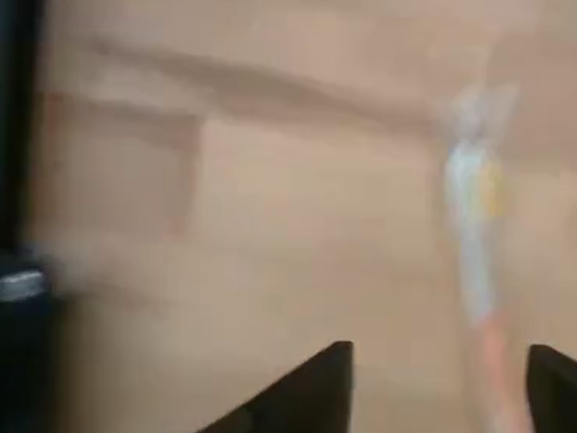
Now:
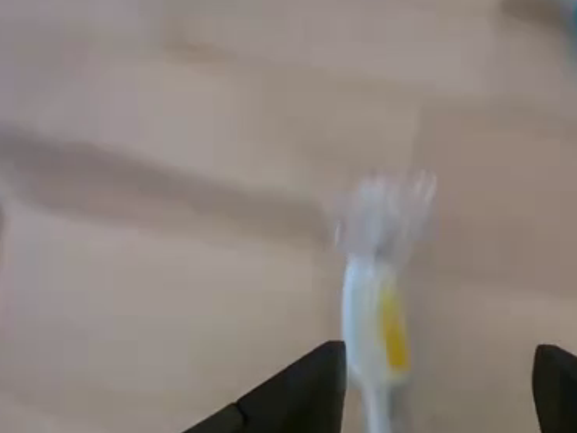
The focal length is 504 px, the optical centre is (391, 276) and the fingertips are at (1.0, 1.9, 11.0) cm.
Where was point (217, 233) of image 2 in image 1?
[357, 135]
